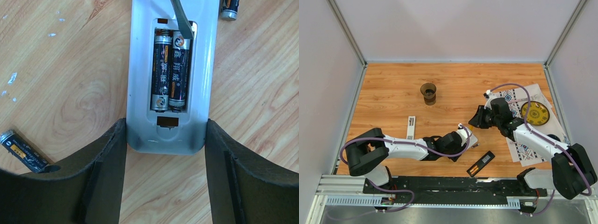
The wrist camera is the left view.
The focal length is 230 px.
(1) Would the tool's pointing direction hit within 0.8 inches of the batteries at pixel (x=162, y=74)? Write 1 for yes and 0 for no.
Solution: 0
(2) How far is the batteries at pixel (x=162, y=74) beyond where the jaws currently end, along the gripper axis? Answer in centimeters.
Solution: 1 centimeter
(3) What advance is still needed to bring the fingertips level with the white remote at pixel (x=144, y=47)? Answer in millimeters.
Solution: 21 millimeters
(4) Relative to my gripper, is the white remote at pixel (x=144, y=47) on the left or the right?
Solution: left
